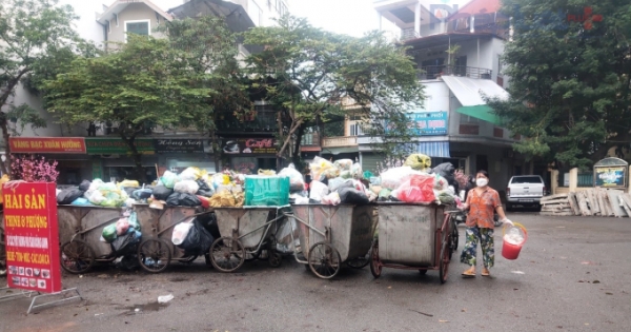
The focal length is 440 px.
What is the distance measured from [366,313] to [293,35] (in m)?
15.4

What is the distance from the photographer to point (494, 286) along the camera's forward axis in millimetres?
5980

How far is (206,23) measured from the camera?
70.5ft

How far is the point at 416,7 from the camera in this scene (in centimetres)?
2780

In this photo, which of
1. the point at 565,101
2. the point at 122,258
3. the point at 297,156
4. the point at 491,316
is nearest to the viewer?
the point at 491,316

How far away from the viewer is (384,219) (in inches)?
241

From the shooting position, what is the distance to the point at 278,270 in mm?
7242

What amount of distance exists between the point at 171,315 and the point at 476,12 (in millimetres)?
32056

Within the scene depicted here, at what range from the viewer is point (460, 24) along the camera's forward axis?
29719 mm

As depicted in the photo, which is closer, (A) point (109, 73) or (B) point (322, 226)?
(B) point (322, 226)

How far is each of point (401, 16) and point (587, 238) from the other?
23.4 metres

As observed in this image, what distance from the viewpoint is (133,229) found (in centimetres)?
710

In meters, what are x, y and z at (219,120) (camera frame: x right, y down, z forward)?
(-5.37, -2.52, 24.53)

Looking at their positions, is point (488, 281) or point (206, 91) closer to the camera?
point (488, 281)

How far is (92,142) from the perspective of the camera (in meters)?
24.8

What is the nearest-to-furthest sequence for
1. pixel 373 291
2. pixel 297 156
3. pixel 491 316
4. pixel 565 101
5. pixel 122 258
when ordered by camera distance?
pixel 491 316, pixel 373 291, pixel 122 258, pixel 565 101, pixel 297 156

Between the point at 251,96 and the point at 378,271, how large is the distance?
19.2 metres

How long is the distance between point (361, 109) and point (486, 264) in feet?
49.3

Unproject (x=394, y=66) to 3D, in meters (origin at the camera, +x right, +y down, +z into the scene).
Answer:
(3.20, -3.99, 17.72)

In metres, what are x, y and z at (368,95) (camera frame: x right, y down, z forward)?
(2.38, -3.16, 19.73)

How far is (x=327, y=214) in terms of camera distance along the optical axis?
6.47 meters

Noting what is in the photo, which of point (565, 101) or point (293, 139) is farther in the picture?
point (293, 139)

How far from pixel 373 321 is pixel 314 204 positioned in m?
2.30
